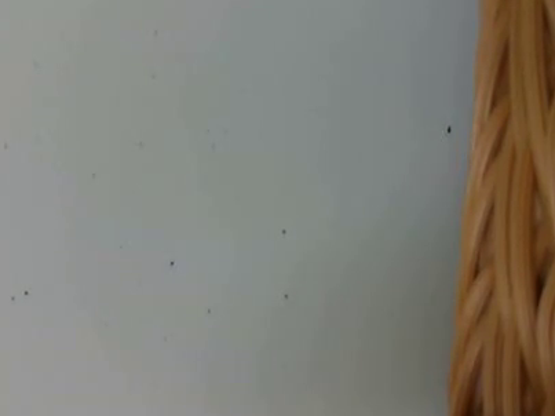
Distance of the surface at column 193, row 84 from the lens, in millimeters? 188 millimeters
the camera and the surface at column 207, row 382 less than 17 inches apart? yes
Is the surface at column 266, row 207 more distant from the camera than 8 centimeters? yes
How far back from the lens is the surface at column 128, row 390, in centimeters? 18.1 centimeters
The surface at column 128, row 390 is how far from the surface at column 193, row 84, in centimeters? 6.9 centimeters
